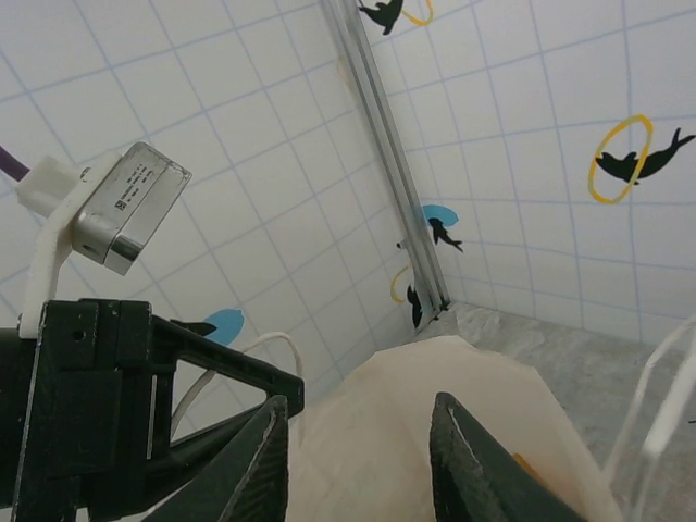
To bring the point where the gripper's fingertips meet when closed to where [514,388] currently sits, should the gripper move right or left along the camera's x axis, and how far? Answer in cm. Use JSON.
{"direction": "right", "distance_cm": 9.5}

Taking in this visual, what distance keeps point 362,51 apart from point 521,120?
25.5 centimetres

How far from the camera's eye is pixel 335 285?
67.8 centimetres

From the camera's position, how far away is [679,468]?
15.65 inches

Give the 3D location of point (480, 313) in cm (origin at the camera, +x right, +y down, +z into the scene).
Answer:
(21.4, 8.7, 71.2)

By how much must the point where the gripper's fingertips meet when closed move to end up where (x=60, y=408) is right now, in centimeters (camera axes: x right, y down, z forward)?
(-8.5, 0.7, 2.5)

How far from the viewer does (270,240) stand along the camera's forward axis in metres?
0.598

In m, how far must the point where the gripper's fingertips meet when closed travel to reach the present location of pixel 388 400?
0.207

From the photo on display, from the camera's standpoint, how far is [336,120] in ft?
2.101

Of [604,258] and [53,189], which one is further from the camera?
[604,258]

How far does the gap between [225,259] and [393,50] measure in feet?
1.225

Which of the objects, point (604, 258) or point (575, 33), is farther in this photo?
point (604, 258)

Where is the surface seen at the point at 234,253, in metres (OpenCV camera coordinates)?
(-0.157, -0.010, 0.567)

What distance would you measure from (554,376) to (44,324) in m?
0.561

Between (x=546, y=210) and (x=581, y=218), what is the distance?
0.045m

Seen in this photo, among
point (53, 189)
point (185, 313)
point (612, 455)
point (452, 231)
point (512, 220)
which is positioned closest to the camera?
point (53, 189)

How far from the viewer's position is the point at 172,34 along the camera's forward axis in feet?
1.597

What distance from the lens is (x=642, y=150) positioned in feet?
1.458

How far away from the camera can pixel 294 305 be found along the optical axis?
0.635 m

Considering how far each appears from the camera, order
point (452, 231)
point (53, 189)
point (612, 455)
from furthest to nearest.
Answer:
1. point (452, 231)
2. point (612, 455)
3. point (53, 189)

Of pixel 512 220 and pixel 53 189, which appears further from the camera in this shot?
pixel 512 220

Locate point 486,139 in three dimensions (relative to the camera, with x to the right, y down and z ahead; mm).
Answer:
(181, -164, 570)

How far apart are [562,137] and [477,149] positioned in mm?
118

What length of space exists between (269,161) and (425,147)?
242 millimetres

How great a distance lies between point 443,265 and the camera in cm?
77.4

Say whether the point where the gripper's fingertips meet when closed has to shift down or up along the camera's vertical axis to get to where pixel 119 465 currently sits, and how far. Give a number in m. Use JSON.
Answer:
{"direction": "down", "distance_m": 0.029}

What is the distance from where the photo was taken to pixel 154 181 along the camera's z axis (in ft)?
0.542
